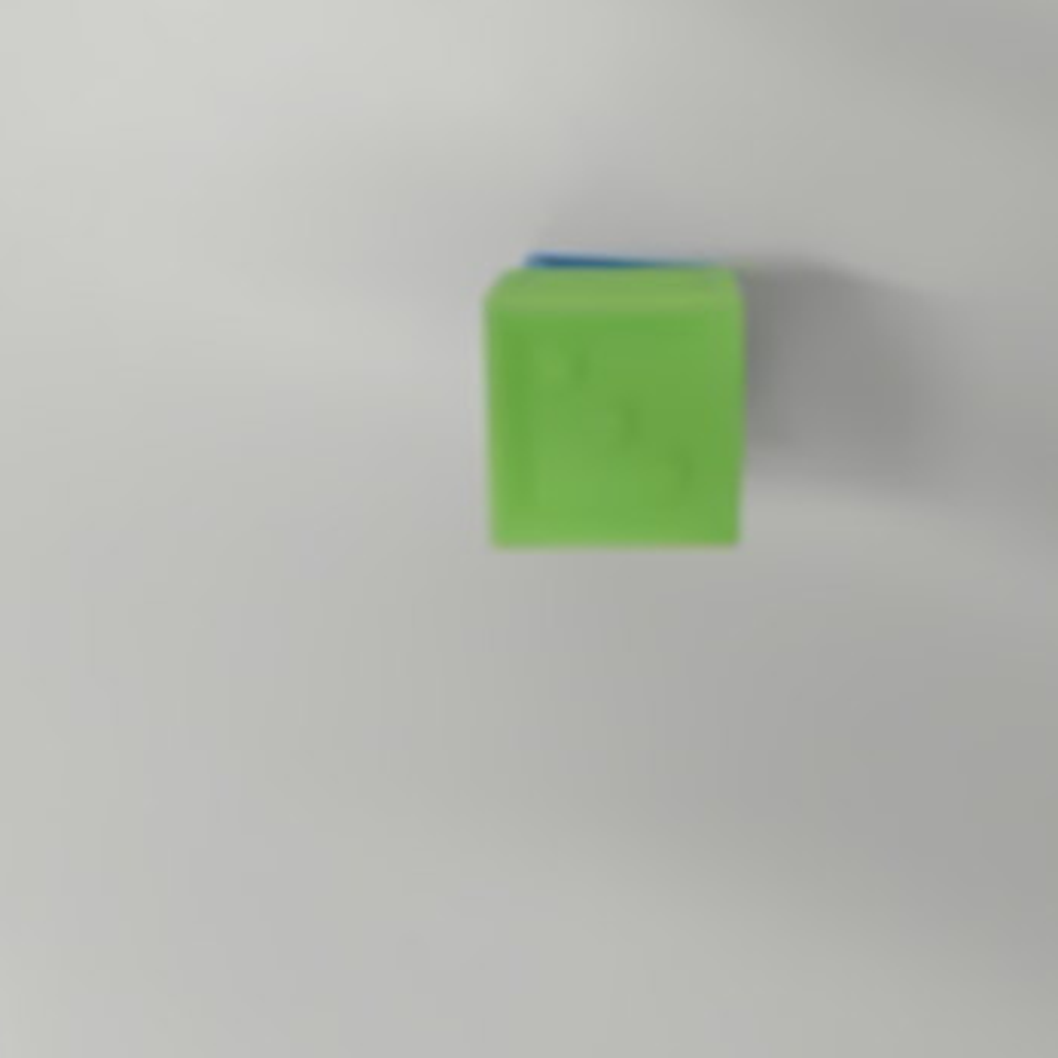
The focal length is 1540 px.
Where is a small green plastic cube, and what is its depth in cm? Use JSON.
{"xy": [611, 364], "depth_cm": 31.9}
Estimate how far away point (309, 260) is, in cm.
41.5
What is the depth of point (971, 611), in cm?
44.4
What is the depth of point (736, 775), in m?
0.46
